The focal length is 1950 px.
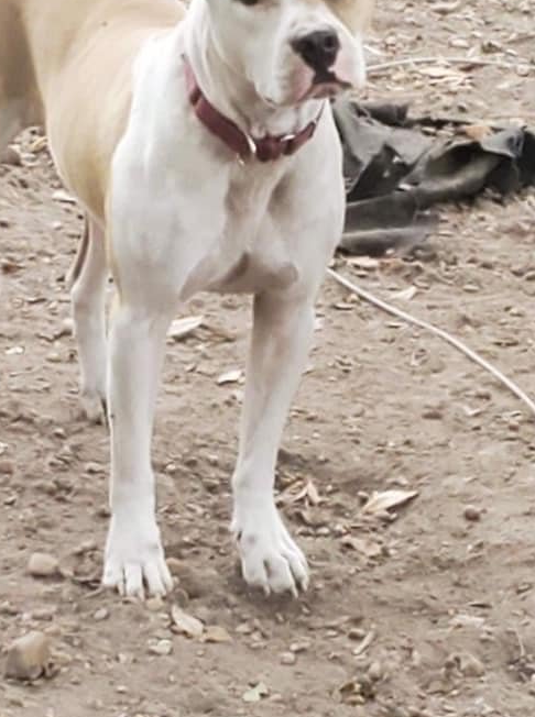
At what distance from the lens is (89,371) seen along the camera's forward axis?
16.8 feet

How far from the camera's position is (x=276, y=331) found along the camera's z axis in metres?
4.29

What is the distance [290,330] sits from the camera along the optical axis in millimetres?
4282

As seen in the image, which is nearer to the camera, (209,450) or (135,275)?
(135,275)

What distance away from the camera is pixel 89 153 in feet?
14.3

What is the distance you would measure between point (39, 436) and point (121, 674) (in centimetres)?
118

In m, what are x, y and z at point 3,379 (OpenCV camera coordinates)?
(-0.72, 0.06, 5.32)

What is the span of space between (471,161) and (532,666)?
283 cm

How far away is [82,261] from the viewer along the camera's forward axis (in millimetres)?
5185

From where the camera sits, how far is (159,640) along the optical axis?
4096 mm

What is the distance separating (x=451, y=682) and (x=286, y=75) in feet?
4.37

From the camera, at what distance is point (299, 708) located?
3.91m

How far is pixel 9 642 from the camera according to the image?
13.1ft

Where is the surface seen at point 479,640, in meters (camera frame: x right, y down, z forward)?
(0.45, 0.61, 4.19)

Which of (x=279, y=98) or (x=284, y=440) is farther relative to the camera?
(x=284, y=440)

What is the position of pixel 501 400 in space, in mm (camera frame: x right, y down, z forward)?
(631, 114, 5262)

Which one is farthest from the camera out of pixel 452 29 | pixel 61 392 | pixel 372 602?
pixel 452 29

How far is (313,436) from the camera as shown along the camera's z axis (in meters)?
5.13

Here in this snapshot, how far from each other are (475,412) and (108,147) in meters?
1.46

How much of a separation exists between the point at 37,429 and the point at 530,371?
4.61ft

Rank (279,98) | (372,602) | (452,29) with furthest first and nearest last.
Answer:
(452,29) > (372,602) > (279,98)

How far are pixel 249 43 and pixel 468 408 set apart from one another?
70.4 inches

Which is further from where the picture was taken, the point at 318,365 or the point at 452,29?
the point at 452,29
